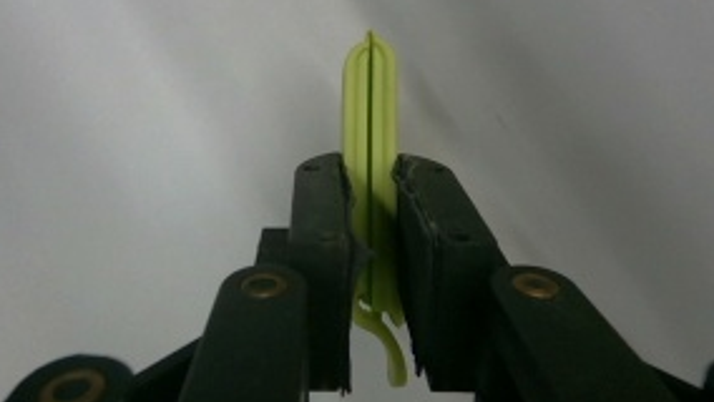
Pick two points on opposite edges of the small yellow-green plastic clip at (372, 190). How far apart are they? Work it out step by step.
Real size: about 5.1 cm
Edge pixels: (367, 31), (378, 337)
Size in pixels = sqrt((378 - 367)^2 + (337 - 31)^2) = 306 px
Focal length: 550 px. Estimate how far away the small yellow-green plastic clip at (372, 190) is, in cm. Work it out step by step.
Distance from the camera = focal length * real size / size in pixels = 550 * 5.1 / 306 = 9.2 cm
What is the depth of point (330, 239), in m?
0.076
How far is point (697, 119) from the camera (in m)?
0.132
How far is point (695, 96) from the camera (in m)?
0.133
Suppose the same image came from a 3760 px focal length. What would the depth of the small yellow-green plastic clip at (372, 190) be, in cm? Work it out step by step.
Distance from the camera = focal length * real size / size in pixels = 3760 * 5.1 / 306 = 62.7 cm
